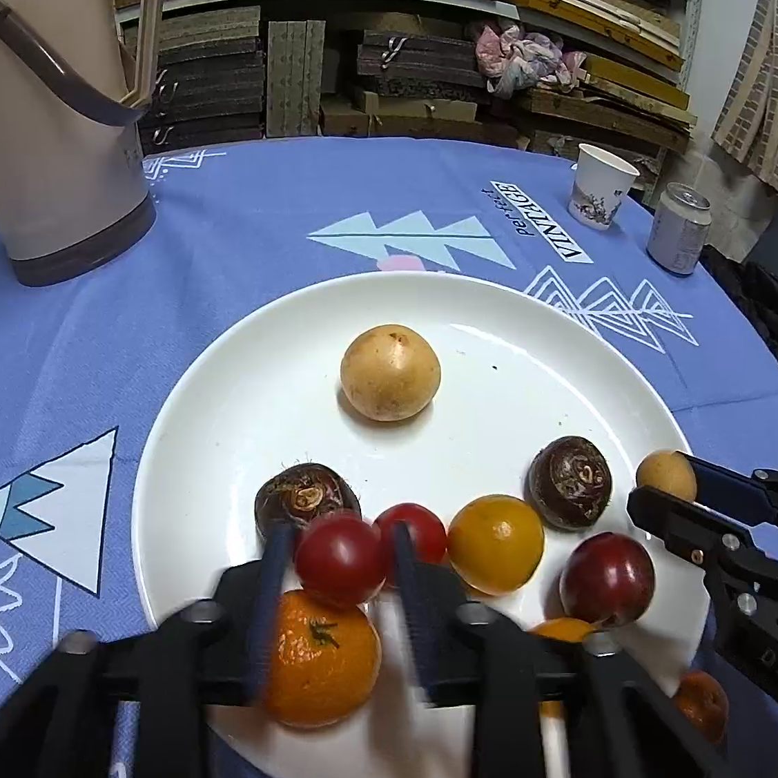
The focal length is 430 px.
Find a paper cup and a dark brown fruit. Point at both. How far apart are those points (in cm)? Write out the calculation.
Paper cup: at (605, 177), depth: about 32.0 cm
Dark brown fruit: at (302, 492), depth: about 15.6 cm
Gap across the image: about 40.2 cm
Depth gap = 32.0 - 15.6 = 16.4 cm
Straight-line distance = sqrt(gap across the image^2 + depth gap^2) = sqrt(40.2^2 + 16.4^2) = 43.4 cm
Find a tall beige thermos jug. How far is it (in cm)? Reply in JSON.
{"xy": [68, 121], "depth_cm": 20.3}
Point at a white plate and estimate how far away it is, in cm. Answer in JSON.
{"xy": [529, 377], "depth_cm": 22.3}
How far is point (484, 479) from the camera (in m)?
0.190
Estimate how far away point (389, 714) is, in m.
0.129
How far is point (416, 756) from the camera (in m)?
0.115
